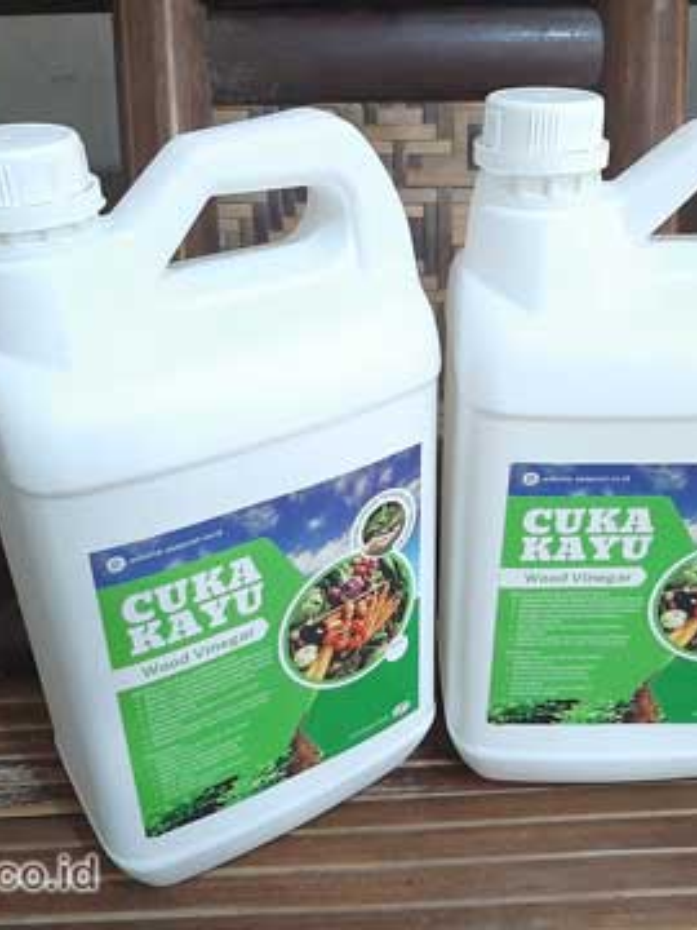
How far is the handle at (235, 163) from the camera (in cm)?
36.6
